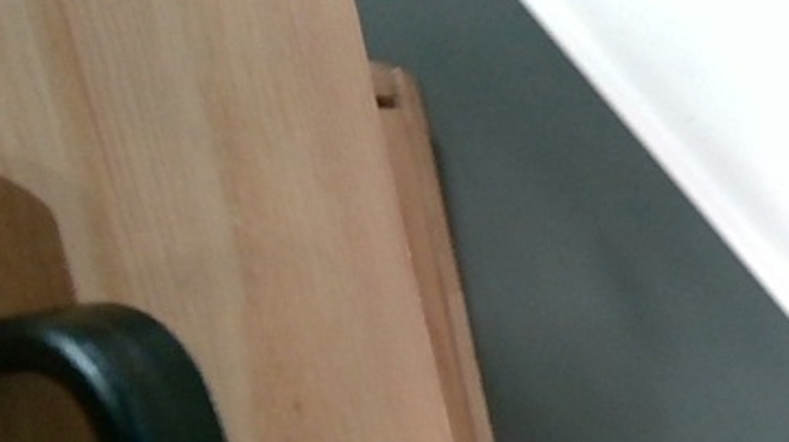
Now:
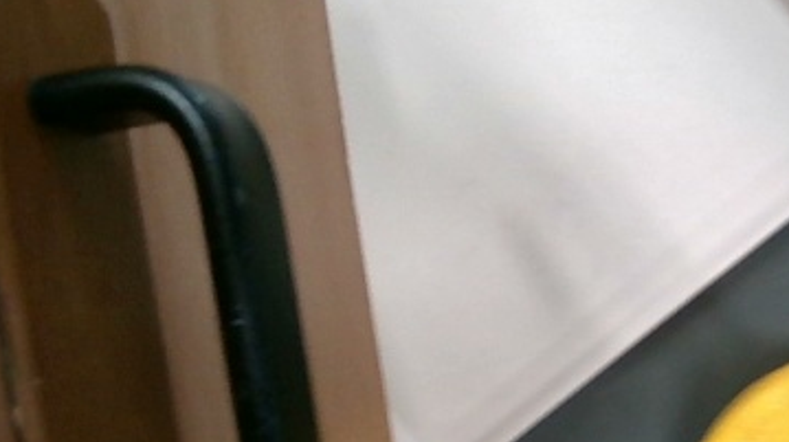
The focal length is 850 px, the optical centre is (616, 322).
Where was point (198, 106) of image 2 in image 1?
moved
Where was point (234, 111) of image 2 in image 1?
moved
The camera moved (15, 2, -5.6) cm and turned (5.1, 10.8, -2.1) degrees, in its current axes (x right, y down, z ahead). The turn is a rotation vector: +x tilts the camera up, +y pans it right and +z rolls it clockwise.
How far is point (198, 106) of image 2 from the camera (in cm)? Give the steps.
Match in image 1: it moved, so can't triangulate
Depth by eye ≈ 12.4 cm
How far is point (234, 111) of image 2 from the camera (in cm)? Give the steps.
Match in image 1: it moved, so can't triangulate
Depth by eye ≈ 12.9 cm
